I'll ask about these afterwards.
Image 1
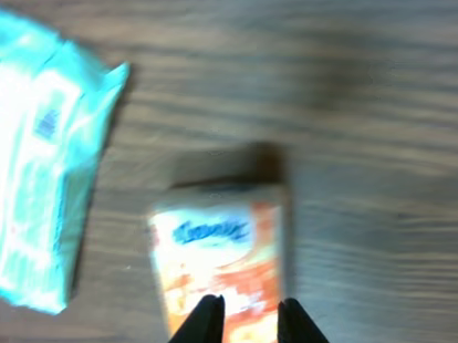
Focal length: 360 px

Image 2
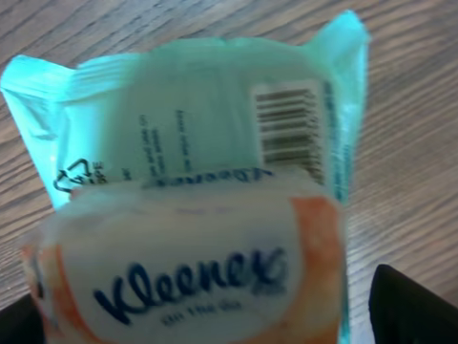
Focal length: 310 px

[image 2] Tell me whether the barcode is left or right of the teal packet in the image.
right

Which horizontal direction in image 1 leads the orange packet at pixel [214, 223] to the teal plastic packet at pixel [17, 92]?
left

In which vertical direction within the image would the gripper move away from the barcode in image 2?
down

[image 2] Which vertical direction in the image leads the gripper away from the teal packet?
down

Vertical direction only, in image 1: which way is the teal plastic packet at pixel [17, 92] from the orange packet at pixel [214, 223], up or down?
up

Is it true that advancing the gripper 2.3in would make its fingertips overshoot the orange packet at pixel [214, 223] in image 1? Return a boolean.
true

